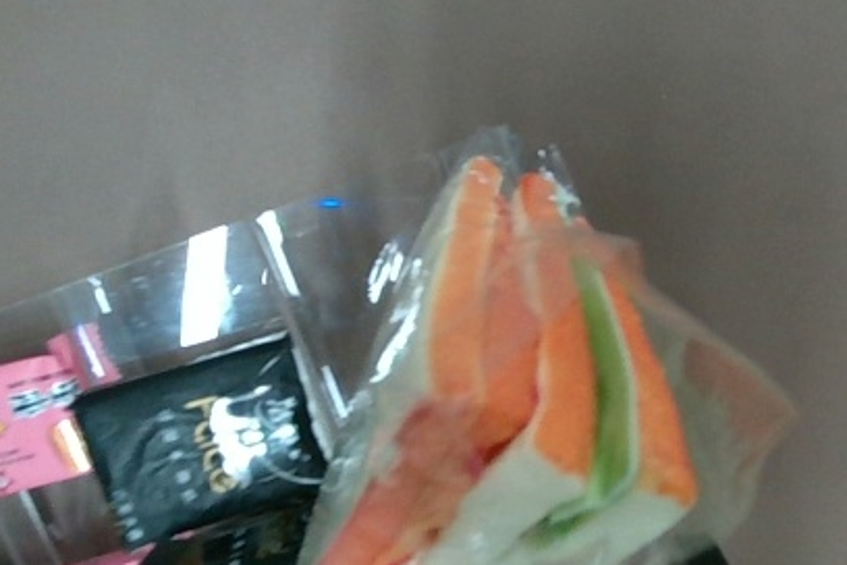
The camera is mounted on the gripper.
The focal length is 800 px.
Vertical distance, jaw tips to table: 23 cm.
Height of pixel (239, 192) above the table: 0 cm.
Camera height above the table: 38 cm.
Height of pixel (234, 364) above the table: 12 cm.
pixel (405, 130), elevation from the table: 0 cm.
